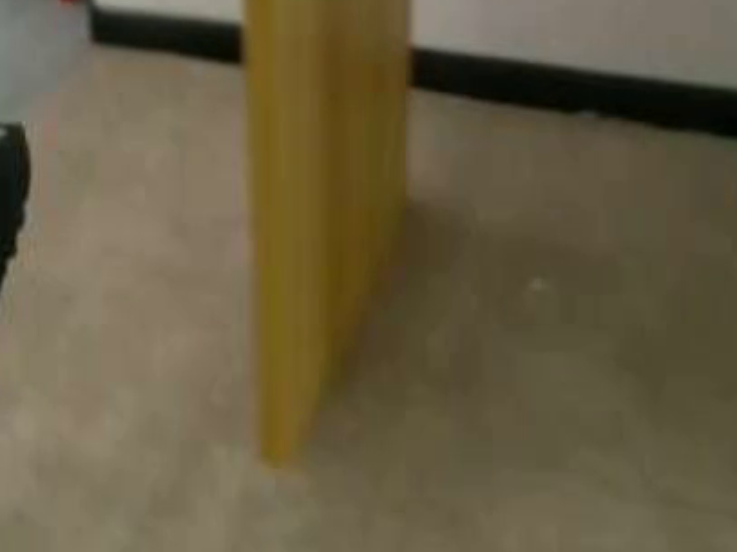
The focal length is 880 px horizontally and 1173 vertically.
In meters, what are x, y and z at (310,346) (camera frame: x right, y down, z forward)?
(-0.051, 0.043, 0.757)

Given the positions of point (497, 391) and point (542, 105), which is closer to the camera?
point (497, 391)

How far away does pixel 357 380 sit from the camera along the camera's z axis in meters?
0.812

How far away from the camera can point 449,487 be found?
2.361ft

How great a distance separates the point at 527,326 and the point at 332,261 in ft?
0.697

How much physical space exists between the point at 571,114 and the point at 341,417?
0.581 m

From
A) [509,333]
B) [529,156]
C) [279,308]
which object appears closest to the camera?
[279,308]

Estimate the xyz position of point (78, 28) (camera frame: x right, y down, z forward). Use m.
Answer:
(-0.506, -0.325, 1.476)

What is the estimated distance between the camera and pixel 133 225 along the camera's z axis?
3.271 ft

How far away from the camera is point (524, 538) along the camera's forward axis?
68.3 cm

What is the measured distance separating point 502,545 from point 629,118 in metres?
0.644

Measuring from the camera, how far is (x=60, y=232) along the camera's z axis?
38.94 inches

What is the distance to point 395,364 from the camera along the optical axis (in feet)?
2.718

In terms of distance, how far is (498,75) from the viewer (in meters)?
1.209

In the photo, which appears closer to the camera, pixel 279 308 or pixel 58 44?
pixel 279 308

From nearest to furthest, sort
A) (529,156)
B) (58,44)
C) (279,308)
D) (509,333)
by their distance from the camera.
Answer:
(279,308) → (509,333) → (529,156) → (58,44)

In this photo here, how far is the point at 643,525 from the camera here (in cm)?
68.7

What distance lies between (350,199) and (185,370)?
0.195 m

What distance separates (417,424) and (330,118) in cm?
21.3

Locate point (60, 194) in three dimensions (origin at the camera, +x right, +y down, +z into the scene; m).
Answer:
(-0.378, -0.076, 1.050)

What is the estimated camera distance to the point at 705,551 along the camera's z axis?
0.665 meters

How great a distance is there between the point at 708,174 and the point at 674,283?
0.722ft

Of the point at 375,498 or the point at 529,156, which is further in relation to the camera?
the point at 529,156
